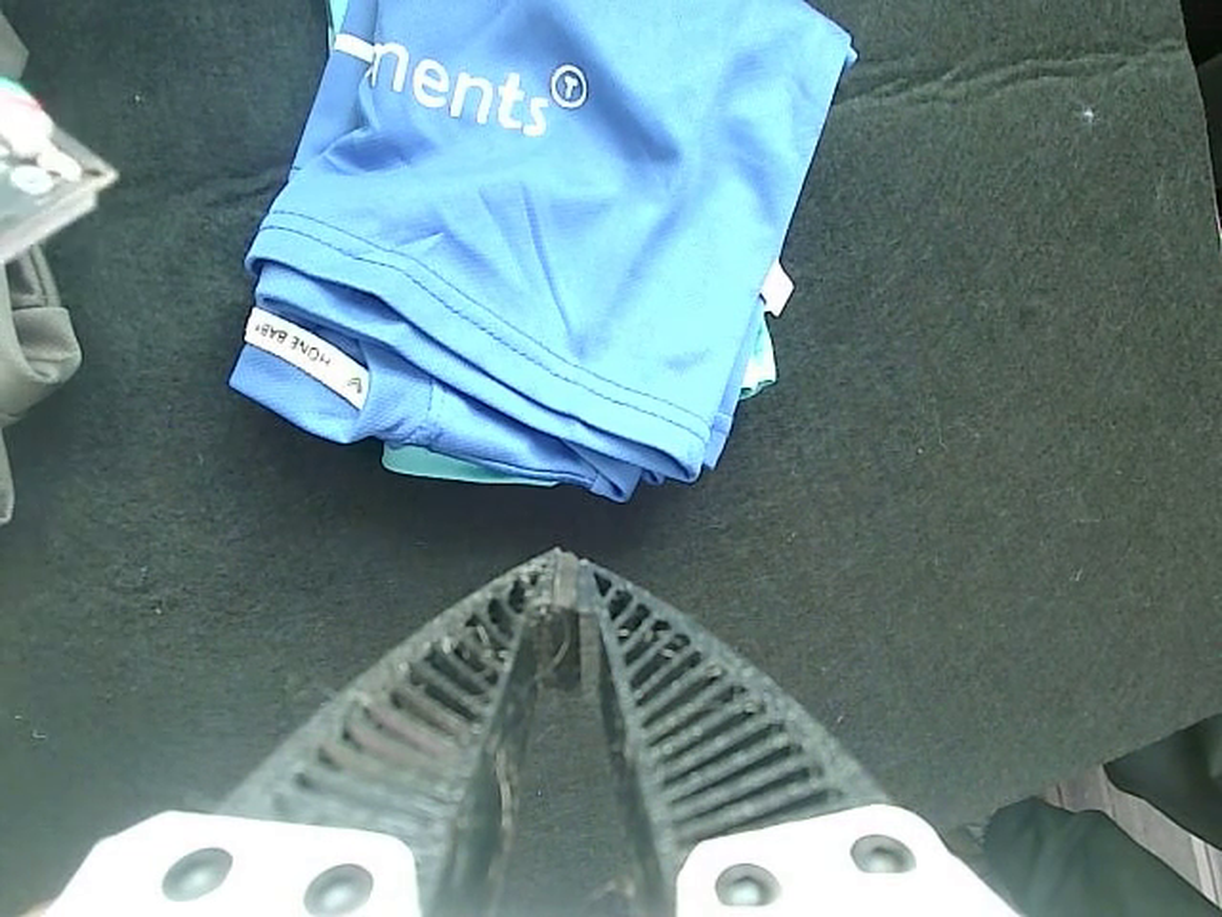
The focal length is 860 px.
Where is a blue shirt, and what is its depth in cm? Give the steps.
Location: (573, 211)
Edge pixels: (295, 157), (765, 278)
Size in the image = √((765 − 295)² + (278 − 157)²) = 485 px
True size ≈ 15.8 cm
Depth = focal length × true size / size in the image = 860 × 15.8 / 485 = 28.0 cm
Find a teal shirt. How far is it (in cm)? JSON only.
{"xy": [445, 465], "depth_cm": 28.6}
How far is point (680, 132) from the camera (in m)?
0.282
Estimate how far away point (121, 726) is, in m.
0.276
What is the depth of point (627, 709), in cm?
10.0
